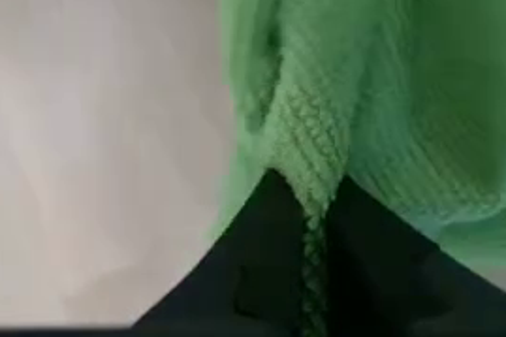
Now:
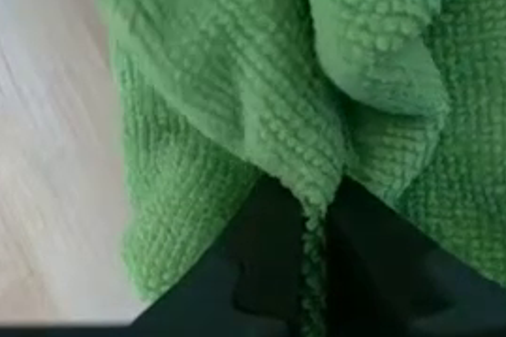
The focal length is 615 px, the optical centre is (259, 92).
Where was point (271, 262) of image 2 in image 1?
on the gripper
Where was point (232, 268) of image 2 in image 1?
on the gripper
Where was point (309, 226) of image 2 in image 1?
on the gripper
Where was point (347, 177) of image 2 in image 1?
on the gripper
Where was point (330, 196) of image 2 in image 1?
on the gripper
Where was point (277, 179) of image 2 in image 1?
on the gripper
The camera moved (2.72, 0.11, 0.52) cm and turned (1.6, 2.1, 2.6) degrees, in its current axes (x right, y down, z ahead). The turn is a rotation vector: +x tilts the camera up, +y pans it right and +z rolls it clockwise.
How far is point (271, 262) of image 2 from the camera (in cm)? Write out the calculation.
Same point in image 1: it moves with the camera, so can't triangulate
Estimated depth ~ 6.9 cm
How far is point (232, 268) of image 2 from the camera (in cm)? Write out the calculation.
Same point in image 1: it moves with the camera, so can't triangulate
Estimated depth ~ 6.8 cm
